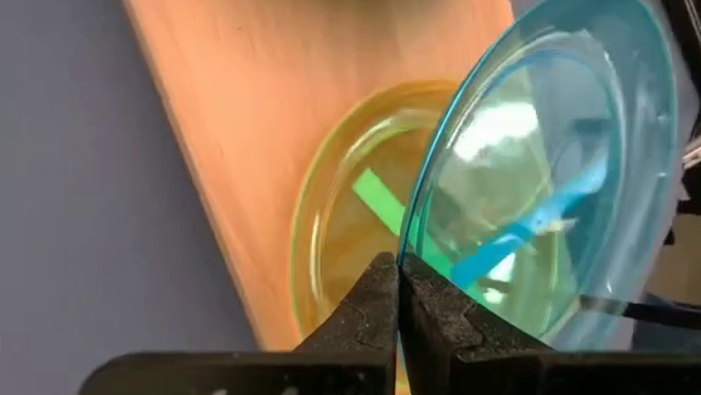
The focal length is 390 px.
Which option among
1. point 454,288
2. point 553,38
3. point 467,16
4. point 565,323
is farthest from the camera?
point 467,16

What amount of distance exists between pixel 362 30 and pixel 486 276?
0.112 meters

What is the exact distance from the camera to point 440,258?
0.414 feet

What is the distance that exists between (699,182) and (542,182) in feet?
2.115

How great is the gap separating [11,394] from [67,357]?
0.018 meters

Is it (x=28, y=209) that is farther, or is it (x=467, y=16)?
(x=467, y=16)

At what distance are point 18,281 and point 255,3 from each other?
0.419ft

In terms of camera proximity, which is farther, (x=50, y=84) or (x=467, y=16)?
(x=467, y=16)

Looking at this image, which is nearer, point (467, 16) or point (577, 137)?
point (577, 137)

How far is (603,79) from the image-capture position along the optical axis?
0.489ft

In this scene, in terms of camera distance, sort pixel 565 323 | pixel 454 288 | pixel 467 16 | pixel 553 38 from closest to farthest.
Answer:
pixel 454 288
pixel 553 38
pixel 565 323
pixel 467 16

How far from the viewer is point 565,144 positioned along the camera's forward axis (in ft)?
0.489

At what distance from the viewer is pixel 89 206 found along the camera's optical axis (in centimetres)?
14.9

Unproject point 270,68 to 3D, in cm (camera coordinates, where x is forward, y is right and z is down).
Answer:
(14.7, -3.0, -4.8)

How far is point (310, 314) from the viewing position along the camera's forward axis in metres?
0.150

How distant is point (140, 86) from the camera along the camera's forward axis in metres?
0.159

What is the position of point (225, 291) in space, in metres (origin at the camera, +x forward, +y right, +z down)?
(0.173, -0.055, 0.041)

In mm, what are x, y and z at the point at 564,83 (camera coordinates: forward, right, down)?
(142, 79, -42)

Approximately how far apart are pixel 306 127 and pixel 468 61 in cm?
10.0

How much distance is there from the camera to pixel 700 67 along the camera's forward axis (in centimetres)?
47.8

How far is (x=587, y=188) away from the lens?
0.157 m

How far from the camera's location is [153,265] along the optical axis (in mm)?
159

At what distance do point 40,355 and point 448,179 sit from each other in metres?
0.154
